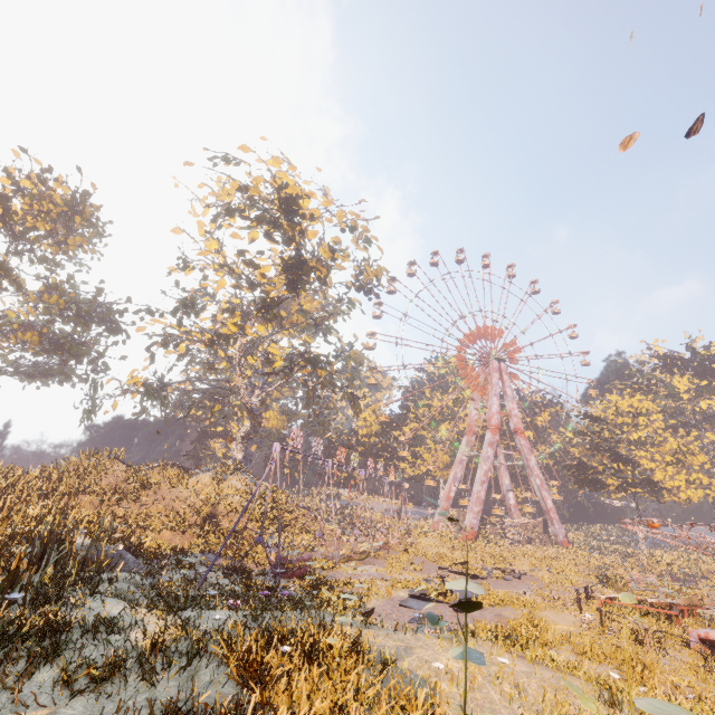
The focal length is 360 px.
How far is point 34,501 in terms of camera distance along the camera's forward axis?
21.0m

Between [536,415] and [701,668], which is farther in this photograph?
[536,415]

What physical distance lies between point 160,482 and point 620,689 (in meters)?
28.7

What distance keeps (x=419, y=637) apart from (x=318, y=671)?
3654mm

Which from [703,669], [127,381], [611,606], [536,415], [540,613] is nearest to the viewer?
[703,669]

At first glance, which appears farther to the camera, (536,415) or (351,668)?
(536,415)

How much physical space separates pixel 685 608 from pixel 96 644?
2222cm

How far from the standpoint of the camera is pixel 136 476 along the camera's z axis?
26922 millimetres

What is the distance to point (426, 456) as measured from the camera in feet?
186

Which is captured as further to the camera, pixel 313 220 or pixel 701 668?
pixel 313 220

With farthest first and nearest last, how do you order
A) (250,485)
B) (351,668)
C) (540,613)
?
(250,485)
(540,613)
(351,668)

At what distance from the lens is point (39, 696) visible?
4723mm

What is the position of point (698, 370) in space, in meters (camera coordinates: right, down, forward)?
(48.00, 1.81, 50.28)

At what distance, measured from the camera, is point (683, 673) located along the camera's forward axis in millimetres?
9984

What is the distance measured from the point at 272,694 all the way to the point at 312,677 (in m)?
0.76

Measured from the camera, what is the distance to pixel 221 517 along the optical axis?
83.2ft

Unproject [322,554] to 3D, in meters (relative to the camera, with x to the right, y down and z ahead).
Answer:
(-2.33, 13.04, 23.64)

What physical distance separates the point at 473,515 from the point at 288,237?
39.5m

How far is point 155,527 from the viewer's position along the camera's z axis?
23.5 meters

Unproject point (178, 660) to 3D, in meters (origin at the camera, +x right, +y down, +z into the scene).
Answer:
(-3.04, 5.14, 6.06)

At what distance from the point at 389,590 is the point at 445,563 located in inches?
618

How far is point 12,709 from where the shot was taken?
14.5 feet

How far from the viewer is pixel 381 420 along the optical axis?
5000 centimetres
